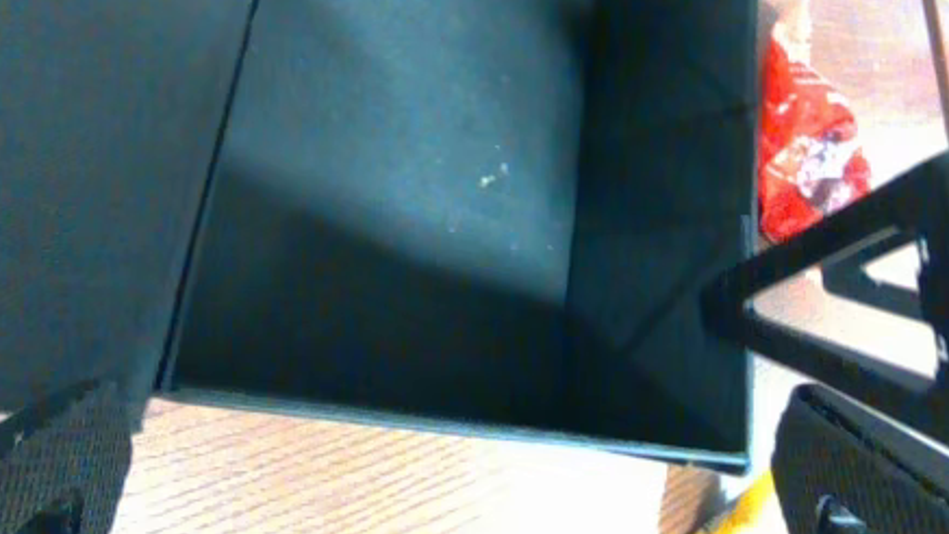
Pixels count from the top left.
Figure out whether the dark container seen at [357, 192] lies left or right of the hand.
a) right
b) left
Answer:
b
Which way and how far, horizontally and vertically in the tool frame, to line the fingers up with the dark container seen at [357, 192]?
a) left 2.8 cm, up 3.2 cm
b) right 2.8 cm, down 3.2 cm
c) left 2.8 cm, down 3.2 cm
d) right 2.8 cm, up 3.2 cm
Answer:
c
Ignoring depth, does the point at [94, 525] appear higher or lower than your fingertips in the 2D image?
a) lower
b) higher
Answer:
a
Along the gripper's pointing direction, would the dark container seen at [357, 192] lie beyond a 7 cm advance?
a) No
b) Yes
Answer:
b
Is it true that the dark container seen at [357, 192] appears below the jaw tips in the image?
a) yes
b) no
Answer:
b
